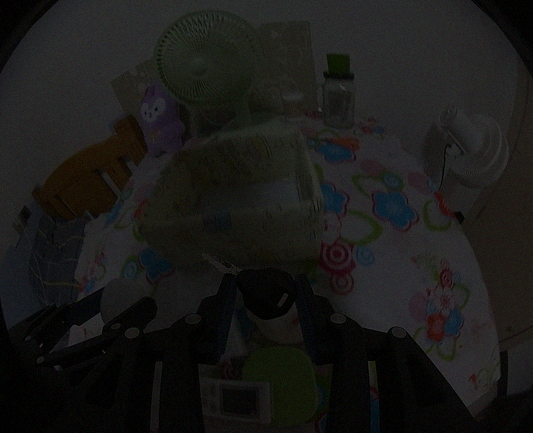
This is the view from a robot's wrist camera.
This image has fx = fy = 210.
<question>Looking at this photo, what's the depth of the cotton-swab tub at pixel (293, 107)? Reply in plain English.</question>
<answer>Roughly 18 inches.</answer>
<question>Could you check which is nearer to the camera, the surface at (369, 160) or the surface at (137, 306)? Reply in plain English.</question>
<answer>The surface at (137, 306) is nearer.</answer>
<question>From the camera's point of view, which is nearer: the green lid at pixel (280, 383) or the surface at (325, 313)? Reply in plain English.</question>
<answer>The closer one is the surface at (325, 313).</answer>
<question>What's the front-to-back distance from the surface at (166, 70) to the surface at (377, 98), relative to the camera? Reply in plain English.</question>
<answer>About 8 inches further away.</answer>
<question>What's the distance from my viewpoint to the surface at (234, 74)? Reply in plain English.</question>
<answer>Around 11 inches.</answer>
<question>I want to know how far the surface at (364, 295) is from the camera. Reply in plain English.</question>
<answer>Maybe 8 inches.</answer>
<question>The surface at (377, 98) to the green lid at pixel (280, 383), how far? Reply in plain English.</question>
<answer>That's roughly 28 inches.</answer>
